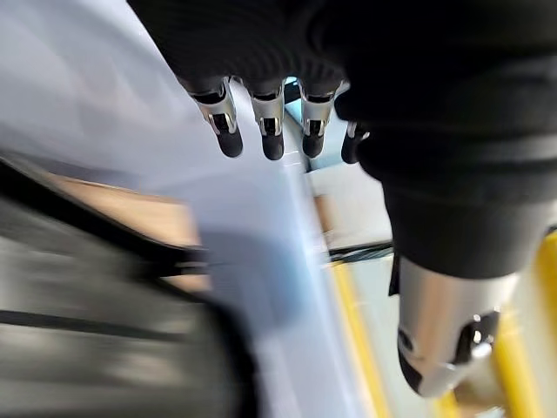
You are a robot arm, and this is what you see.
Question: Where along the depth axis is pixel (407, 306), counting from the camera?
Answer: 7 cm

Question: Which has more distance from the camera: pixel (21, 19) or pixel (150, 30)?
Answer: pixel (21, 19)

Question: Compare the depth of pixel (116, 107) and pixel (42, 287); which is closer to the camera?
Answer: pixel (42, 287)

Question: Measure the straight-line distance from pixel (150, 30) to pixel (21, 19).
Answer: 15 cm

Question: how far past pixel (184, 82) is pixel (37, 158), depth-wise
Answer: 7 cm

